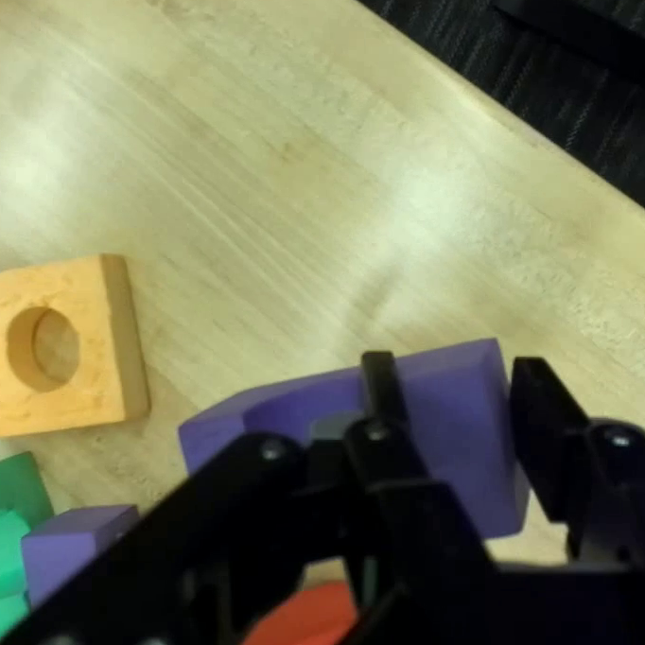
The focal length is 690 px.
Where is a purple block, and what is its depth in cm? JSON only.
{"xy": [453, 376], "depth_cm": 15.3}
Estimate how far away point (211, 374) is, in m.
0.315
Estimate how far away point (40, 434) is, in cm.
33.7
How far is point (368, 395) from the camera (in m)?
0.147
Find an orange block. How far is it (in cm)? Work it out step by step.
Pixel: (28, 403)
Edges: (39, 266), (66, 427)
Apparent size = √((66 - 39)² + (427 - 266)²) = 163 px
Real size ≈ 7.3 cm
Depth = focal length · real size / apparent size = 690 · 7.3 / 163 = 30.9 cm
